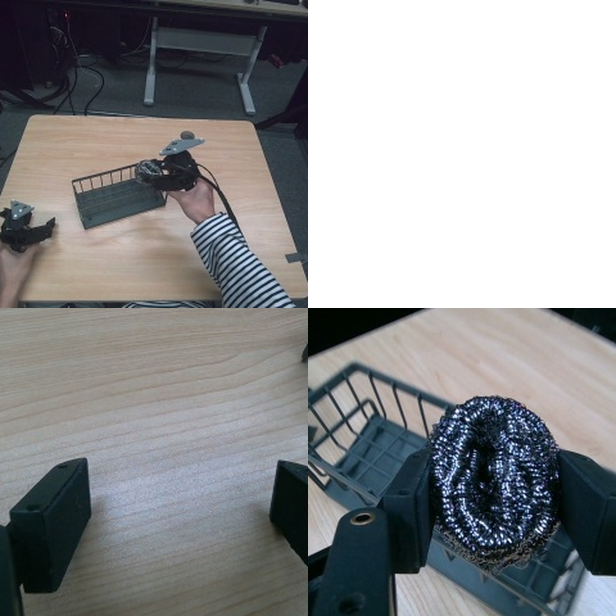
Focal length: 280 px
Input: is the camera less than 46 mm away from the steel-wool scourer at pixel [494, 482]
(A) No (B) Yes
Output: (A) No
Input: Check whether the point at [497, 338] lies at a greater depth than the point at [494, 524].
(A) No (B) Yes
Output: (B) Yes
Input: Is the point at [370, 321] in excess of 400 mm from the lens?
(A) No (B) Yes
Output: (B) Yes
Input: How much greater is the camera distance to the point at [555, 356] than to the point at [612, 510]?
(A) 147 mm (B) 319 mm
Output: (B) 319 mm
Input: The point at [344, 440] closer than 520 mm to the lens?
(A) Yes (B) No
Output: (A) Yes
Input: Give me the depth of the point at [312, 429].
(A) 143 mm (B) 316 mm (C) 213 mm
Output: (B) 316 mm
